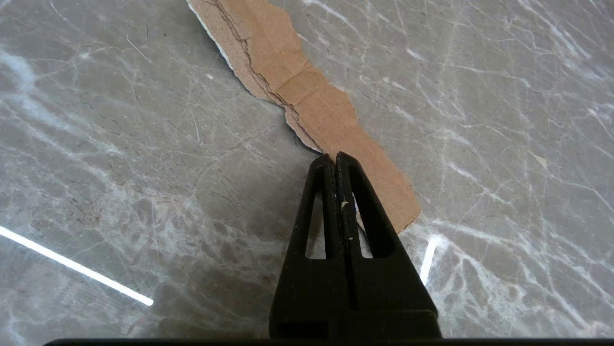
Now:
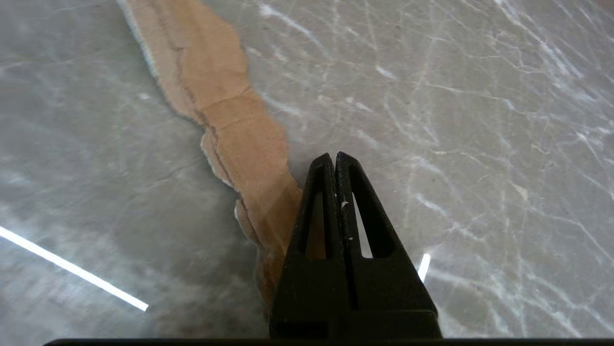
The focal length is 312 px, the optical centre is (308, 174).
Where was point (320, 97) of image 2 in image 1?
[360, 77]
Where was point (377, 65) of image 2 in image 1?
[407, 48]
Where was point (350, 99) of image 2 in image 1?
[386, 78]
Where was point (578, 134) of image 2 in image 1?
[589, 110]
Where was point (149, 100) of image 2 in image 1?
[215, 80]
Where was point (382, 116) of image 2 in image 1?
[415, 93]
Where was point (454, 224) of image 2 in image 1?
[485, 189]
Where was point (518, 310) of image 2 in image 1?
[544, 264]
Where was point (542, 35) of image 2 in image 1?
[551, 19]
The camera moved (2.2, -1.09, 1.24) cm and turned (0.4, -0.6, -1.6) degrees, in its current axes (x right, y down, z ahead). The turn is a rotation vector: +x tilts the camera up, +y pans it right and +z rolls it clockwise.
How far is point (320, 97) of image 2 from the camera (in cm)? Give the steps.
In image 1: (360, 77)
Lens distortion: small
Corrected for the turn = (360, 77) rotated by (-0.4, 0.6, 1.6) degrees = (366, 81)
Parallax in x = 366 - 320 = 46 px
Pixels from centre = 366 - 308 = 58 px
Depth = (focal length × move right - pixels from centre × move ahead) / parallax = (312 × 2.2 - 58 × 1.24) / 46 = (686.4 - 71.92) / 46 = 614.48 / 46 = 13.4 cm
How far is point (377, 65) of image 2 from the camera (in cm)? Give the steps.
In image 1: (407, 48)
Lens distortion: small
Corrected for the turn = (407, 48) rotated by (-0.4, 0.6, 1.6) degrees = (414, 53)
Parallax in x = 414 - 377 = 37 px
Pixels from centre = 414 - 308 = 106 px
Depth = (focal length × move right - pixels from centre × move ahead) / parallax = (312 × 2.2 - 106 × 1.24) / 37 = (686.4 - 131.44) / 37 = 554.96 / 37 = 15.0 cm
